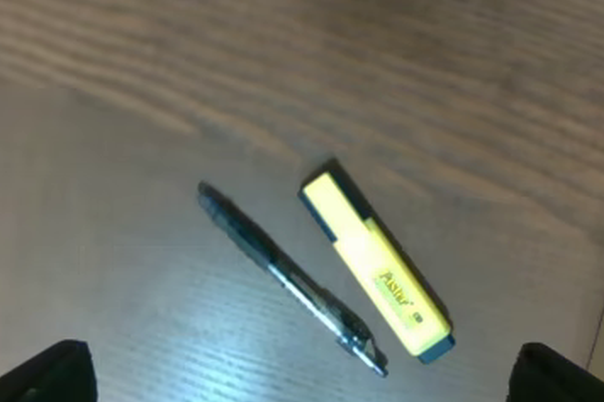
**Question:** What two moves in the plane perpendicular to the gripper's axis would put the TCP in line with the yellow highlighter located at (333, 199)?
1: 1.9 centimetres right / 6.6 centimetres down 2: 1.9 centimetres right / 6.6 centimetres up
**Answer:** 1

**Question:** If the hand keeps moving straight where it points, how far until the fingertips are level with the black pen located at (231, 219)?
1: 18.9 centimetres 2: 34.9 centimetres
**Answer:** 1

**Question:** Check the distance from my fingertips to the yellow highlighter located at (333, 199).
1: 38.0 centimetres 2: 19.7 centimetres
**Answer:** 2

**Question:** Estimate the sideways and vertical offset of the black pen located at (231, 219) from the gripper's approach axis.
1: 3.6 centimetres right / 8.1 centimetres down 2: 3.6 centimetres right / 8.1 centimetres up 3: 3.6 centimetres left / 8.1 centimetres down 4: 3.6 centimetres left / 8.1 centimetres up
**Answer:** 3

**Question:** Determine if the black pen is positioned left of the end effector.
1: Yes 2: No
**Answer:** 1

